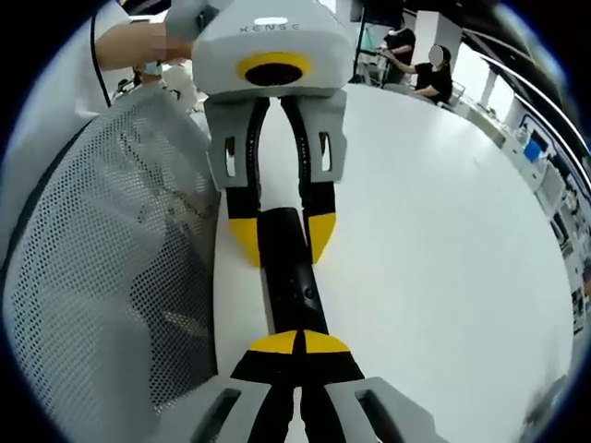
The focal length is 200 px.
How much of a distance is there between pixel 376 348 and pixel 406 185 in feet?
0.698

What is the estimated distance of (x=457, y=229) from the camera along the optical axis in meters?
0.199

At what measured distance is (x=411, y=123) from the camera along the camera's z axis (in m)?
0.371

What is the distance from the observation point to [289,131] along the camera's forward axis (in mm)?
297

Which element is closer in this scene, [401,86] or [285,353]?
[285,353]

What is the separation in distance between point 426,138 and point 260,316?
1.538 ft

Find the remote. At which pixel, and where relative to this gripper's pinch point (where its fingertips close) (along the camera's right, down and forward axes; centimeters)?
(294, 286), offset (-1.3, -1.5, 2.2)

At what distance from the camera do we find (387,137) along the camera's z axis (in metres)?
0.306

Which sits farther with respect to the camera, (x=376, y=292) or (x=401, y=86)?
(x=401, y=86)

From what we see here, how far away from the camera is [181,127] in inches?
7.23

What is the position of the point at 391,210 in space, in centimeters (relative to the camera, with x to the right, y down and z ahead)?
(11.2, -2.9, 21.0)

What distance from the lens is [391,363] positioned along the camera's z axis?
125 millimetres

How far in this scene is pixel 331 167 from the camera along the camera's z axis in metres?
0.128

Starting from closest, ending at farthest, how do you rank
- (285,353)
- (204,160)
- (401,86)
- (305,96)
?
(285,353) → (305,96) → (204,160) → (401,86)

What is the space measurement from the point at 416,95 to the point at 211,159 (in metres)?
2.034

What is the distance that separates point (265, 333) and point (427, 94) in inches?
82.54

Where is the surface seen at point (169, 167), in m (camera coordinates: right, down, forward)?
(-0.140, -0.075, 0.172)

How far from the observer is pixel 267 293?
6.31 inches

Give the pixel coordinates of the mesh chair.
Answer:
[102, 232]
